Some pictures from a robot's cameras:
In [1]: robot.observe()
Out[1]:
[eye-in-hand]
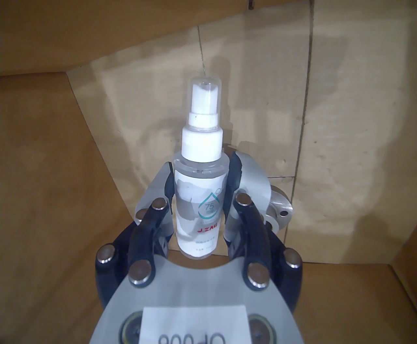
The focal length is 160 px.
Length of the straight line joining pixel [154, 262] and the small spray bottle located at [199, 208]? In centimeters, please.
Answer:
I'd say 5 centimeters.
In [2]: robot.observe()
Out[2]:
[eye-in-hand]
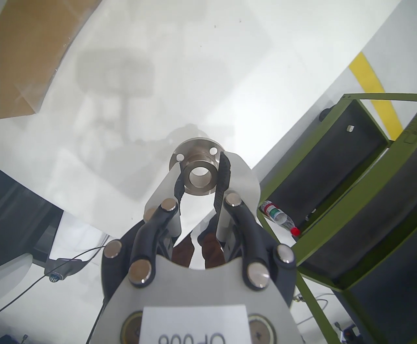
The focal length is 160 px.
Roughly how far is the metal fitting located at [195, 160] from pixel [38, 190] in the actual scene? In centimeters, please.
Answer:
About 22 centimeters, straight-line.
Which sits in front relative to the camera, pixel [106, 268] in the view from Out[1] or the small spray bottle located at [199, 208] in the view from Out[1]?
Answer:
I'd say pixel [106, 268] in the view from Out[1].
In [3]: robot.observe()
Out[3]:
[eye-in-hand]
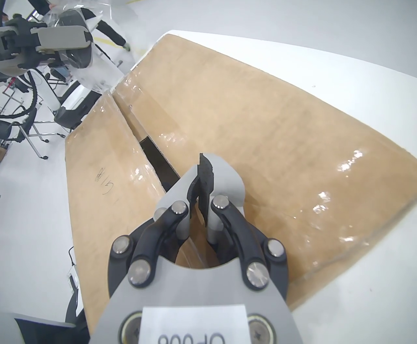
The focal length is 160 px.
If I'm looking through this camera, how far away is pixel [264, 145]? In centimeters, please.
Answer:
Estimated at 13 centimeters.
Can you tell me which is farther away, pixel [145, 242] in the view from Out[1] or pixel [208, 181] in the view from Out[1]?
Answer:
pixel [208, 181] in the view from Out[1]
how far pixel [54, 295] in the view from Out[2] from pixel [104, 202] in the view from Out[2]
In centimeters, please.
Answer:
The distance is about 169 centimeters.
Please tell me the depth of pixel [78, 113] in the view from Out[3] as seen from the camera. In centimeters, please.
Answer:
Close to 174 centimeters.
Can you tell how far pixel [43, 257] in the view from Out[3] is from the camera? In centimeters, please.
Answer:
The depth is 144 centimeters.
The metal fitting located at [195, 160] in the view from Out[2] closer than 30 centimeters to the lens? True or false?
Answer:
True.
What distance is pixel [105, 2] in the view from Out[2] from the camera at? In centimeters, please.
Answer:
Maybe 13 centimeters.
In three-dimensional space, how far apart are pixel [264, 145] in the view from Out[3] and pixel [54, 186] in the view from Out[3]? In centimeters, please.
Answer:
I'd say 245 centimeters.
